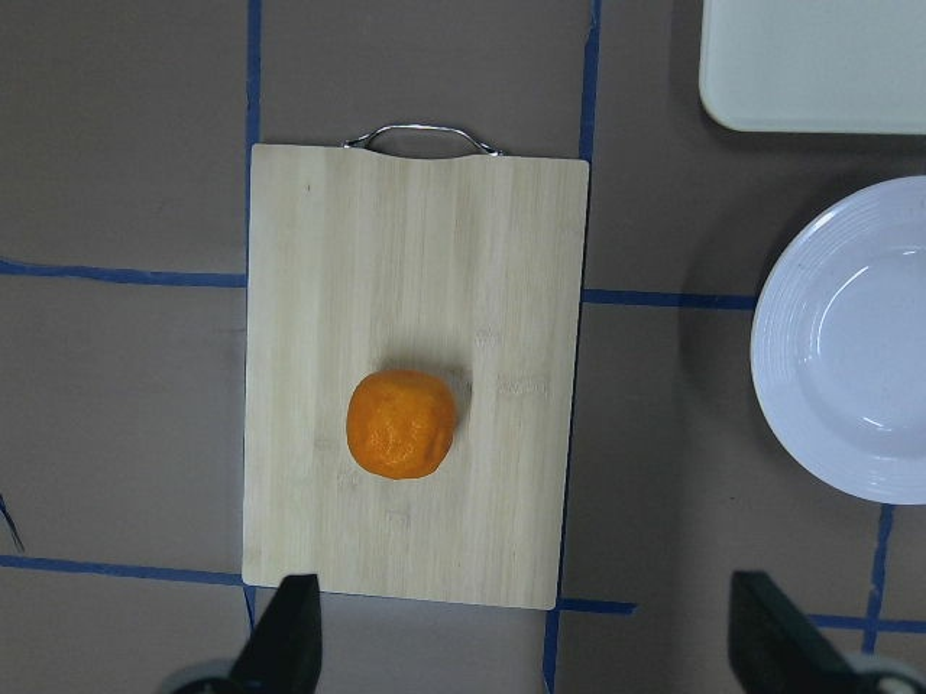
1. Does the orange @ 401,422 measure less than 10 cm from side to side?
Yes.
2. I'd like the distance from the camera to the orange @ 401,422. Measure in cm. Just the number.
43.5
